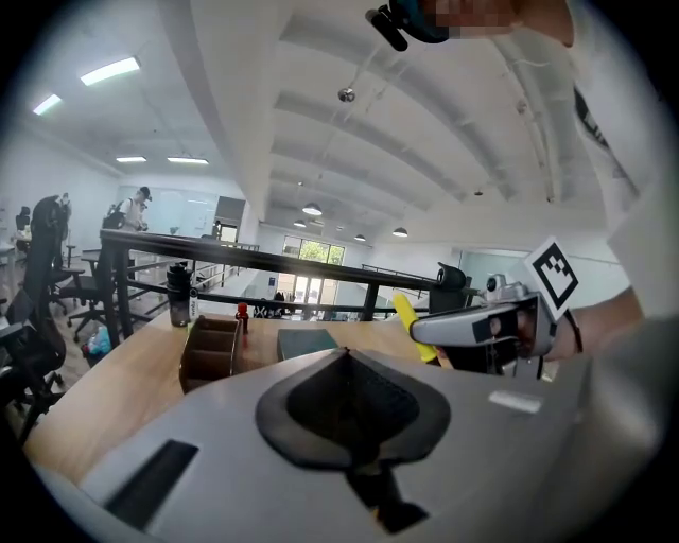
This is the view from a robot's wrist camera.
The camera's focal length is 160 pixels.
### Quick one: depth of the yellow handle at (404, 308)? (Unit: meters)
Maybe 0.188 m.

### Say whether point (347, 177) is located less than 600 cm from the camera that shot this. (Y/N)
Y

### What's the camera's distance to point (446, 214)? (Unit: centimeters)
Point (446, 214) sits about 476.0 cm away.

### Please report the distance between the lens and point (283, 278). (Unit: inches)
Roughly 295.2 in.

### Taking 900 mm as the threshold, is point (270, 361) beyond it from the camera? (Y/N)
N

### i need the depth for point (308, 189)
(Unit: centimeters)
About 505.9 cm.

